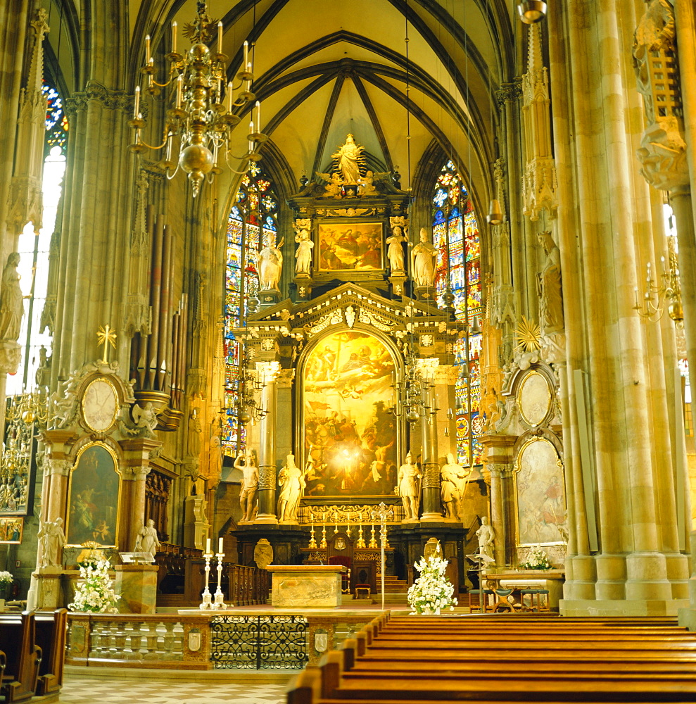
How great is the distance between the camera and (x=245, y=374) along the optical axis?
21328mm

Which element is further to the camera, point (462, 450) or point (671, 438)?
point (462, 450)

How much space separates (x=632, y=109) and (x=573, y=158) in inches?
39.7

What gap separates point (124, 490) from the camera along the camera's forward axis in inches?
691

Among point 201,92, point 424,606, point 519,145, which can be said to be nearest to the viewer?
point 201,92

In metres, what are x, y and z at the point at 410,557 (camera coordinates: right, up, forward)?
(1.64, -5.39, 23.16)

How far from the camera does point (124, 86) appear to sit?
19.9 m

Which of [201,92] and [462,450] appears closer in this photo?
[201,92]

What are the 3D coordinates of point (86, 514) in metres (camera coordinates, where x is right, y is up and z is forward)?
(-5.03, -3.13, 17.06)

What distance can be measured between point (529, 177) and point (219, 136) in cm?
491

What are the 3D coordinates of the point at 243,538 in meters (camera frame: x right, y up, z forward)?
(-2.83, -5.02, 23.84)

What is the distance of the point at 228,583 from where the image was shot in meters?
20.8

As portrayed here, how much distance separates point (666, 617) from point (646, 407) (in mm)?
2838

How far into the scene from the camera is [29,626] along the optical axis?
8.41m

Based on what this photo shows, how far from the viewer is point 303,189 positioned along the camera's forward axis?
1080 inches

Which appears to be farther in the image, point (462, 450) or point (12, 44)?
point (462, 450)

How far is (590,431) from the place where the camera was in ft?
35.2

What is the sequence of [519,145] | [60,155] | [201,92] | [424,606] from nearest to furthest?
[201,92], [424,606], [519,145], [60,155]

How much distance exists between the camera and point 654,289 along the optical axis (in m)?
9.08

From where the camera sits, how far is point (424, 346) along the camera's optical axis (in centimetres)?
2495

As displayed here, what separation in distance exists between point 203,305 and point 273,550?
23.2 feet

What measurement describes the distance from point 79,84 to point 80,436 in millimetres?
8059

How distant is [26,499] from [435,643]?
17.3 meters
